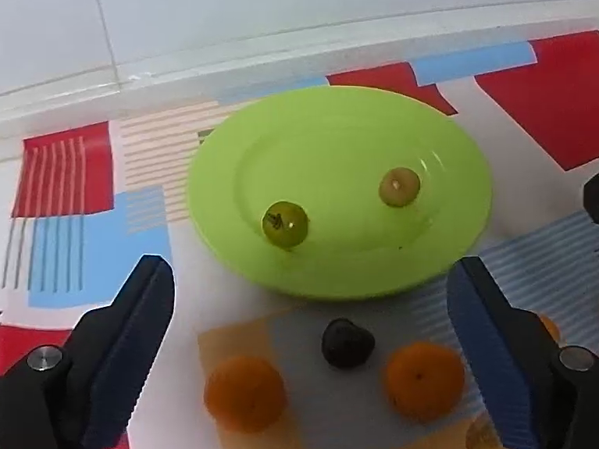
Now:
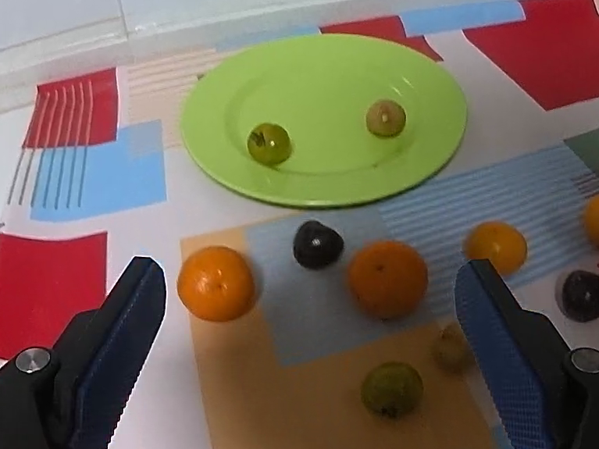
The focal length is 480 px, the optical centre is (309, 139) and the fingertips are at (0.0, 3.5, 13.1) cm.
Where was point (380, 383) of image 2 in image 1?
out of view
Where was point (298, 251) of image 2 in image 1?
[327, 351]
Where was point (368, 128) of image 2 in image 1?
[381, 197]
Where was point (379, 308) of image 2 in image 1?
[417, 413]
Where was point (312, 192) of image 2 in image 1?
[337, 281]
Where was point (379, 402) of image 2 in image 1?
out of view
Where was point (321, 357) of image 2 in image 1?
out of view
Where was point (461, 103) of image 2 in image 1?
[485, 170]
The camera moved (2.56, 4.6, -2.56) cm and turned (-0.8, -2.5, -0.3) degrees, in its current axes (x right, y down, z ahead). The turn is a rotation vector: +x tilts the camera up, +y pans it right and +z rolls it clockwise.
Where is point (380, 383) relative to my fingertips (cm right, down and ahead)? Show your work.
Match in image 1: out of view, so can't triangulate
Estimated depth ≈ 18.8 cm
Right of the camera ≈ 3.1 cm
Down from the camera ≈ 10.6 cm
From the fingertips = (right, down, depth) - fingertips = (3.1, 10.6, 18.8) - (0.0, 3.5, 13.1) = (3.1, 7.1, 5.7) cm
Between the fingers? no
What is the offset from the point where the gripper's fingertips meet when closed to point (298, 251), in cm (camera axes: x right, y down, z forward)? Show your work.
Match in image 1: (327, 351)
Lens distortion: too large to triangulate
Estimated depth ≈ 25.8 cm
Right of the camera = (x - centre x) × depth / focal length = (298 - 309) × 25.8 / 480 = -0.6 cm
Down from the camera = (y - centre y) × depth / focal length = (251 - 139) × 25.8 / 480 = 6.0 cm
From the fingertips = (right, down, depth) - fingertips = (-0.6, 6.0, 25.8) - (0.0, 3.5, 13.1) = (-0.6, 2.5, 12.7) cm
Between the fingers? no
